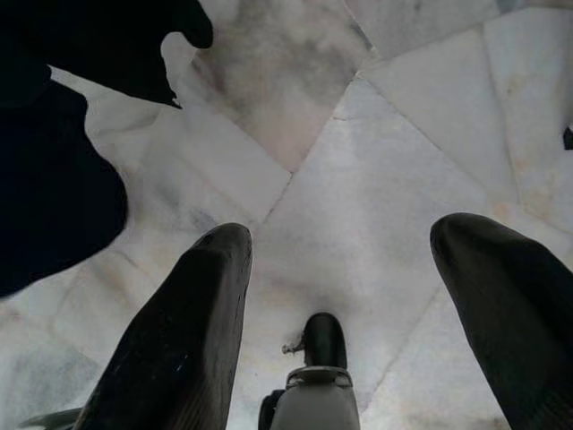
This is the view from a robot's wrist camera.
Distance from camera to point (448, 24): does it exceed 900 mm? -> no
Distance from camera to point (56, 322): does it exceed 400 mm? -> yes
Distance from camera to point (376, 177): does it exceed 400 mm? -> yes
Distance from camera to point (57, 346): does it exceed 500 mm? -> yes
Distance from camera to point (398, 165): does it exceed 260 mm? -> yes
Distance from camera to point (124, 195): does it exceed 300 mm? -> yes
